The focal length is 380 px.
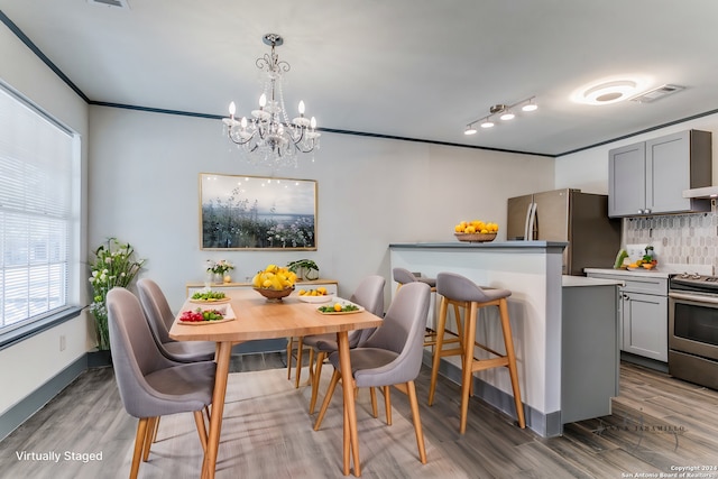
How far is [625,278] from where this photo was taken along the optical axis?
12.8ft

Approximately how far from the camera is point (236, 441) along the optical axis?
7.34 ft

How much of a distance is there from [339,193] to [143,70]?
2.27m

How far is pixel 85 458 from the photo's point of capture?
2049 mm

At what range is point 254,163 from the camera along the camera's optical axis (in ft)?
13.6

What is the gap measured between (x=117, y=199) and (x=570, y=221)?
487 centimetres

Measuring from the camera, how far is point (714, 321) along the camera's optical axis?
3141 millimetres

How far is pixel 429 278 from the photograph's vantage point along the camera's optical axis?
11.0ft

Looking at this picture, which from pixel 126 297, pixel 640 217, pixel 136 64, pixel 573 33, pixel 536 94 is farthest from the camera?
pixel 640 217

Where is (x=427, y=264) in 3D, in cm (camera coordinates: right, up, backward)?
(68, -24, -371)

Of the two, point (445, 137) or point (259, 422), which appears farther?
point (445, 137)

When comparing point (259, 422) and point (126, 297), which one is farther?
point (259, 422)

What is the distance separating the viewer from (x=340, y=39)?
2.46 m

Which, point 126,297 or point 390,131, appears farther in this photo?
point 390,131

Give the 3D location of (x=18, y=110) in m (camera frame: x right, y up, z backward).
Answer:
(-2.30, 0.87, -2.53)

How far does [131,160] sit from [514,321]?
12.3 ft

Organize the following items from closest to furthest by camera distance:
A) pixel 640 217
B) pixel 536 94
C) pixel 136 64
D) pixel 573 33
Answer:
pixel 573 33, pixel 136 64, pixel 536 94, pixel 640 217

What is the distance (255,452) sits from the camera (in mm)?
2119

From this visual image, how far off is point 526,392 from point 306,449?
144cm

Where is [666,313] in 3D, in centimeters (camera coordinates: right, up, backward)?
(288, -69, -351)

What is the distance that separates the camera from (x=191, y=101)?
11.7 feet

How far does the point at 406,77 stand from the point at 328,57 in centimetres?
69

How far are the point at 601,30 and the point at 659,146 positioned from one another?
7.24ft
